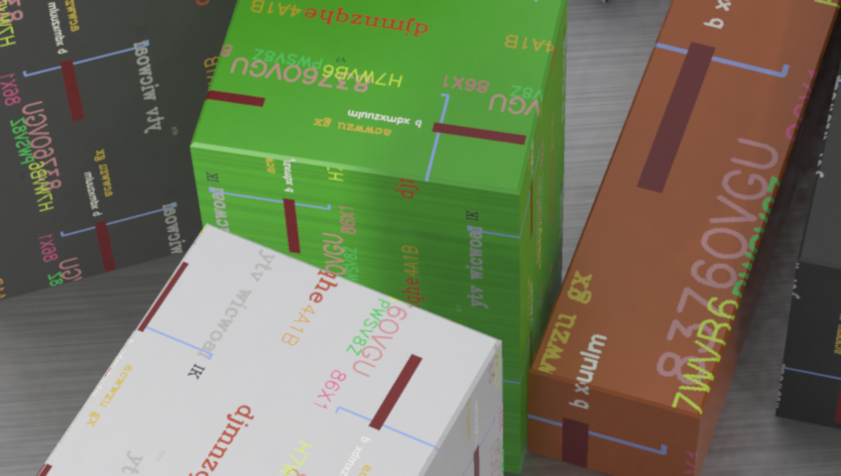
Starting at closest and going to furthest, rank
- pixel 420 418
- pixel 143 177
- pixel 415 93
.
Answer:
pixel 420 418 < pixel 415 93 < pixel 143 177

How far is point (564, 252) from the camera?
2.471 ft

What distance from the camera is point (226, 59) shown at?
0.64m

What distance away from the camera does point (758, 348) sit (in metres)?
0.73

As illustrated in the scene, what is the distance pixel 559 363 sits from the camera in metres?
0.68

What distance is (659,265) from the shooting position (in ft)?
2.30

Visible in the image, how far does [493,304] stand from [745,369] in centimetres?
10.7

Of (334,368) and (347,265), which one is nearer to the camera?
(334,368)

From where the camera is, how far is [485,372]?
533 millimetres

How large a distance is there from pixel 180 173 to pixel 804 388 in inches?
6.90

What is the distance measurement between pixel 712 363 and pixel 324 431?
7.21 inches

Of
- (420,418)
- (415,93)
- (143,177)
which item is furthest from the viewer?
(143,177)

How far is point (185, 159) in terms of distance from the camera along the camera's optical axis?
0.72 m

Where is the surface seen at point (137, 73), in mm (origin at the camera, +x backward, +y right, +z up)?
(-692, -72, 42)

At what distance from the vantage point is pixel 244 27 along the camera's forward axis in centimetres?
64.3

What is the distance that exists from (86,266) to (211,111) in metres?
0.13

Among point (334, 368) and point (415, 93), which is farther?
point (415, 93)

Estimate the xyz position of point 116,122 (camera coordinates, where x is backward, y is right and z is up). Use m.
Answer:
(-0.704, -0.079, 0.030)

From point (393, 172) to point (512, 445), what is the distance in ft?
0.37

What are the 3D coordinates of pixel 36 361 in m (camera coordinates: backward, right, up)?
(-0.737, -0.104, -0.034)

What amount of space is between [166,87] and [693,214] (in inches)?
5.56

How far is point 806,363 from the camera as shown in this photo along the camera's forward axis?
695 mm

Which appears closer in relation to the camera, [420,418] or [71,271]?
[420,418]
